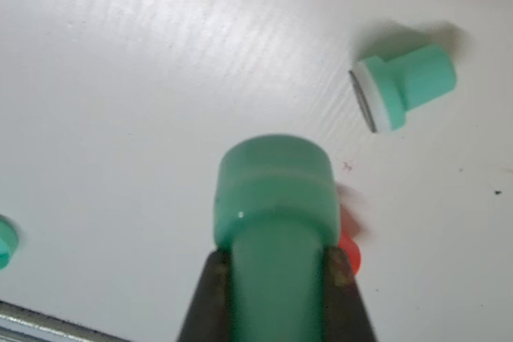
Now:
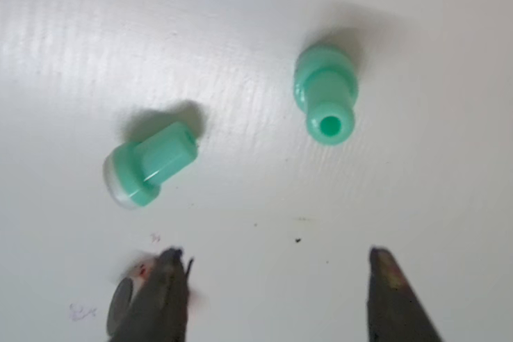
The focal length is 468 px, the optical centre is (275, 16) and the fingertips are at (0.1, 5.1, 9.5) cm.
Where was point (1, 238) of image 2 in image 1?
[176, 140]
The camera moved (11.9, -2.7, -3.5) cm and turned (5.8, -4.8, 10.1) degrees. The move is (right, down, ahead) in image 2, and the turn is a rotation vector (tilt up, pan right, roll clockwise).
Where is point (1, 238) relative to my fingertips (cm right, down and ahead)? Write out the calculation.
In image 1: (176, 140)
Lens distortion: small
With the camera's turn undone = (176, 140) rotated by (-5.8, 4.8, -10.1) degrees = (241, 203)
Disparity in x = 241 − 1 = 240 px
Pixels from centre = 241 − 275 = -34 px
Depth = (focal length × move right − pixels from centre × move ahead) / disparity = (468 × 11.9 − (-34) × (-3.5)) / 240 = (5569.2 − 119) / 240 = 5450.2 / 240 = 22.7 cm
Right of the camera ≈ -13.4 cm
Down from the camera ≈ 10.1 cm
From the fingertips = (right, down, depth) − fingertips = (-13.4, 10.1, 22.7) − (0.1, 5.1, 9.5) = (-13.5, 5.0, 13.2) cm
Is that point where the fingertips would close? no
